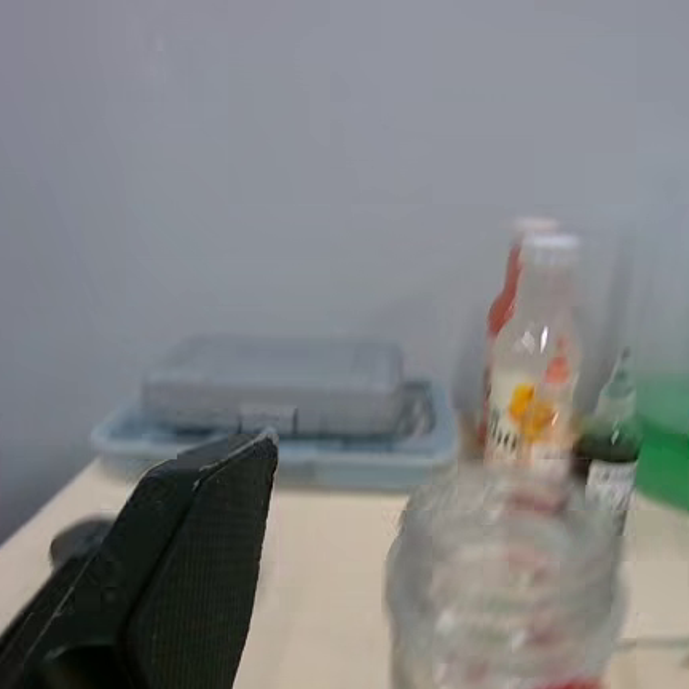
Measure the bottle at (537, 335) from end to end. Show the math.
Actual size: about 15.5 cm
Edges: (526, 467), (546, 235)
Size in pixels = sqrt((546 - 526)^2 + (467 - 235)^2) = 233 px
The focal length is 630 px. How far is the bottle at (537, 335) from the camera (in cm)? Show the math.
Distance = focal length * actual size / size in pixels = 630 * 15.5 / 233 = 41.9 cm
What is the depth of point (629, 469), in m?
0.392
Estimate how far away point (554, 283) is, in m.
0.423
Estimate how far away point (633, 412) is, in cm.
40.8
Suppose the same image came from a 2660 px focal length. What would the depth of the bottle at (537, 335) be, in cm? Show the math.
Distance = focal length * actual size / size in pixels = 2660 * 15.5 / 233 = 177.0 cm
